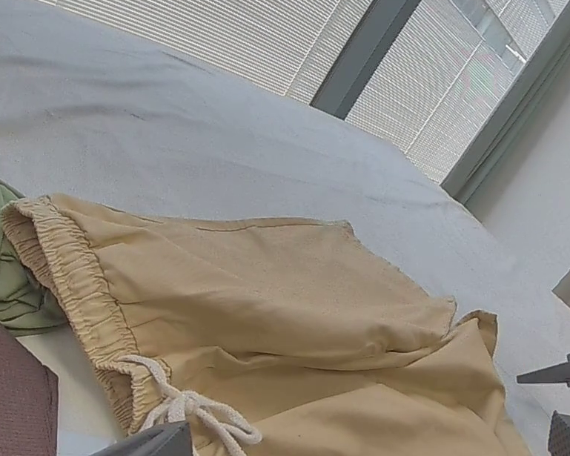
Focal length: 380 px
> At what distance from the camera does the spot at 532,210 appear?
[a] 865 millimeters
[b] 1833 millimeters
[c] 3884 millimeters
b
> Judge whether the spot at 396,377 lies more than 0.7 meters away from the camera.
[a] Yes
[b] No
b
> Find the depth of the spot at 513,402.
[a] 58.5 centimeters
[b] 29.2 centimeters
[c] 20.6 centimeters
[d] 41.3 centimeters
d
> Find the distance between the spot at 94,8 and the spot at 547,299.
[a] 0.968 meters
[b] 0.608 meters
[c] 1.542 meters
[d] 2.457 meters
c
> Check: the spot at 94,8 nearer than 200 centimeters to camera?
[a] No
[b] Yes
b
